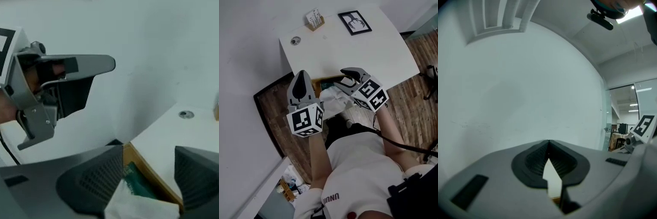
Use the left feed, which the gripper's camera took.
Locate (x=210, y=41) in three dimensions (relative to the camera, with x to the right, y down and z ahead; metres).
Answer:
(0.356, -0.247, 0.260)

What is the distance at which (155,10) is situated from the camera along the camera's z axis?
0.391m

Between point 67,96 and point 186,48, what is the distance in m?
0.469

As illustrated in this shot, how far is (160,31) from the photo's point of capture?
1.374ft

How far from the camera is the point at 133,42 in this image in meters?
0.583

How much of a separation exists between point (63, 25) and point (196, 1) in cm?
94.2

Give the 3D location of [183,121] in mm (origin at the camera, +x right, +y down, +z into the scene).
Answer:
(278, 56, 382)

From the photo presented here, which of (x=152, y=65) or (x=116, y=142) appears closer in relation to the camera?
(x=152, y=65)

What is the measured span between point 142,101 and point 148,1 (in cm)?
58.0

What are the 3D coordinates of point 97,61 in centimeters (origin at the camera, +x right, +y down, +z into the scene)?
(-1.9, -6.6, 15.3)

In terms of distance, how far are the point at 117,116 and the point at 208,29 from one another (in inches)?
37.09

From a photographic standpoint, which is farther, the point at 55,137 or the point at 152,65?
the point at 55,137

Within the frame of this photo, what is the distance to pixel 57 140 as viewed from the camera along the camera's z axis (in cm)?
95.7

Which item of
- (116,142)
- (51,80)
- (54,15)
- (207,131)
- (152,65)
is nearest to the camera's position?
(51,80)

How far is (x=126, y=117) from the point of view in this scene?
0.965 m

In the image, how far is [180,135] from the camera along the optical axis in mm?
332

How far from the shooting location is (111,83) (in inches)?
37.27

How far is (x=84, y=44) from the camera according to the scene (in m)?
0.911

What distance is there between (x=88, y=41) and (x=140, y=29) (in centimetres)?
55.9

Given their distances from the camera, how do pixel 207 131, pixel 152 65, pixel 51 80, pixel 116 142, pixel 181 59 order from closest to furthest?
pixel 51 80, pixel 207 131, pixel 181 59, pixel 152 65, pixel 116 142

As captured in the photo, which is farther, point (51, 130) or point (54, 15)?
point (54, 15)

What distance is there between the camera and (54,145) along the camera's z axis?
952mm

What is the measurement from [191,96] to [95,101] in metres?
0.795
